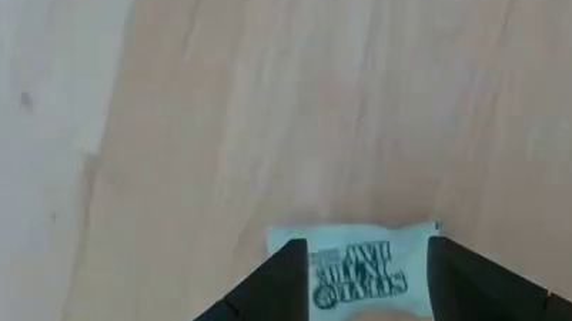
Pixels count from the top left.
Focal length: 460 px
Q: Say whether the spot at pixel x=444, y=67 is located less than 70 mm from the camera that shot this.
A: no
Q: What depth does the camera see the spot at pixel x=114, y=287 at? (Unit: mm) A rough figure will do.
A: 181 mm
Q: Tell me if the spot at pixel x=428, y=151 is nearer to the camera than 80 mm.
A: no
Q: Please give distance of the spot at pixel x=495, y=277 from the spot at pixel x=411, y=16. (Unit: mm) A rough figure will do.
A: 111 mm
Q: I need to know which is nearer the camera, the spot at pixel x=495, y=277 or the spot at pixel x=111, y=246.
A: the spot at pixel x=495, y=277
